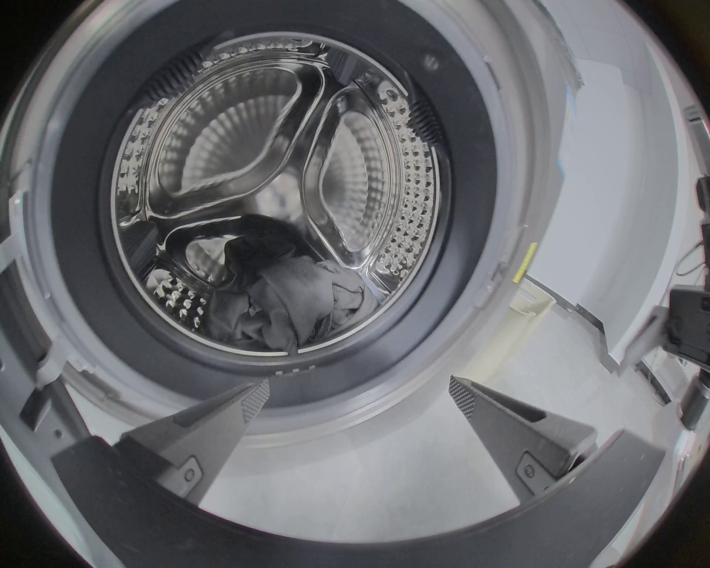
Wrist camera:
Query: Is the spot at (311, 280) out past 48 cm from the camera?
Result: No
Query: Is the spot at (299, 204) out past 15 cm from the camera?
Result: Yes
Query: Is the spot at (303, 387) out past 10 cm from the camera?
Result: Yes
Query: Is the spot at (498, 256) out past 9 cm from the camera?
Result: Yes
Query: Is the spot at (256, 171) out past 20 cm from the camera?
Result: Yes
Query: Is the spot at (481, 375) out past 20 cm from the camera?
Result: Yes
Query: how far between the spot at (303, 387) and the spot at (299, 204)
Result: 28.7 cm
